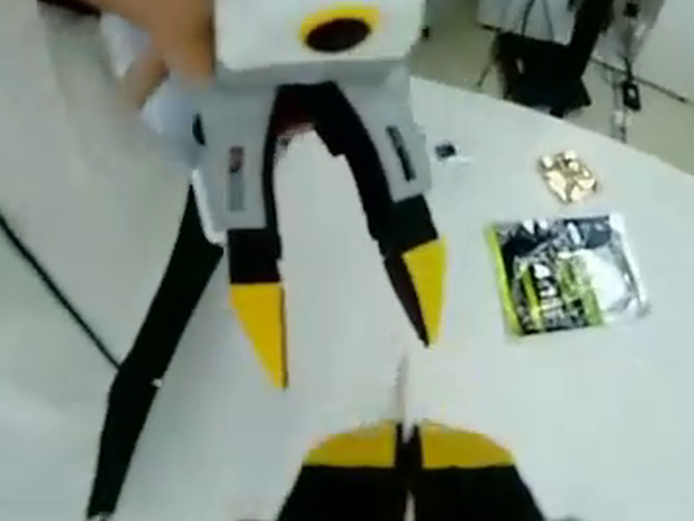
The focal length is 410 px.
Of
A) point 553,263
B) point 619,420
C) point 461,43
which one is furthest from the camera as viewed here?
point 461,43

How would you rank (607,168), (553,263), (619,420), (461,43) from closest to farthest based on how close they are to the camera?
1. (619,420)
2. (553,263)
3. (607,168)
4. (461,43)

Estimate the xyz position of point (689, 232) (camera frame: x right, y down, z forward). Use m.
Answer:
(0.434, -0.032, 0.385)

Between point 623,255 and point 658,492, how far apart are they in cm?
26.5

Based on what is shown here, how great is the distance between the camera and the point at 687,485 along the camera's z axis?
245 millimetres

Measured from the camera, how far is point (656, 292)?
1.154 feet

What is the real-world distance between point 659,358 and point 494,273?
20.3 cm

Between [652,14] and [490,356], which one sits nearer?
[490,356]

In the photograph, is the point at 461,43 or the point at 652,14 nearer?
the point at 652,14

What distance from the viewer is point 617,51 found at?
4.799 ft

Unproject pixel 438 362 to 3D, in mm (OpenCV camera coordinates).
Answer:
(79, 91, 346)

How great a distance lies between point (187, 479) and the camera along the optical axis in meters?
0.309

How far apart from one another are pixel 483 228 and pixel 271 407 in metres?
0.276

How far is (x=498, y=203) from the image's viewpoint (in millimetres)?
426

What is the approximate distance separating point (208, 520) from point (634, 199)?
589 mm

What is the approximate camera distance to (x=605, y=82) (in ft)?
5.249

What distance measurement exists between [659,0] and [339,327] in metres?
1.847

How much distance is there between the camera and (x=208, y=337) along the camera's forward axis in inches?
14.75

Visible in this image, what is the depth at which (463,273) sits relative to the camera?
387 mm

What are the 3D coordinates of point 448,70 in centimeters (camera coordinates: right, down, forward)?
(43.0, -84.8, 163.5)

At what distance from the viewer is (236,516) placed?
0.956 feet

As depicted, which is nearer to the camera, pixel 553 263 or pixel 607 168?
pixel 553 263

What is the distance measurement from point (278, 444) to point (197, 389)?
0.093m
